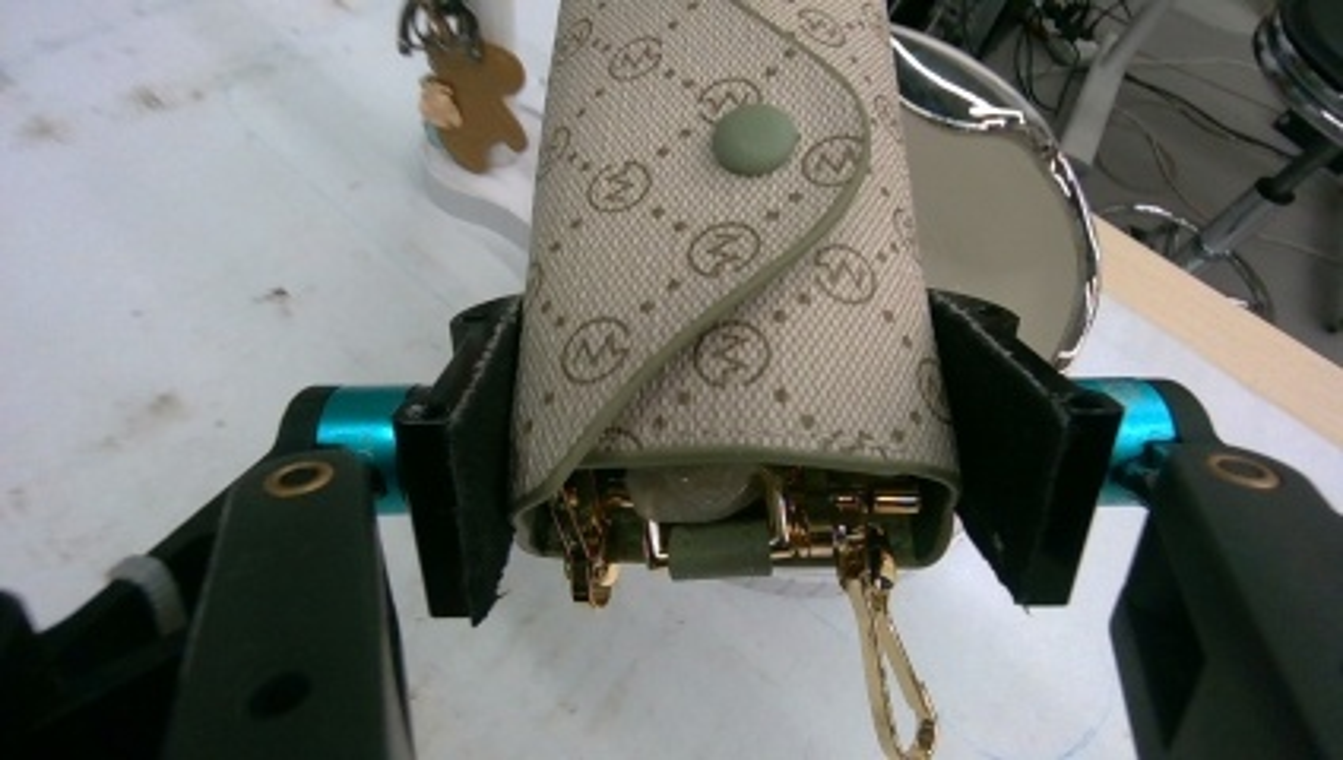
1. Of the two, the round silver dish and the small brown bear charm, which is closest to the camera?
round silver dish
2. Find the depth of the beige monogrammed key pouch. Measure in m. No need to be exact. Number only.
0.09
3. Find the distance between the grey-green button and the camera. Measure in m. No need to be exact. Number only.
0.09
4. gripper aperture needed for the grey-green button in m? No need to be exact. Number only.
0.01
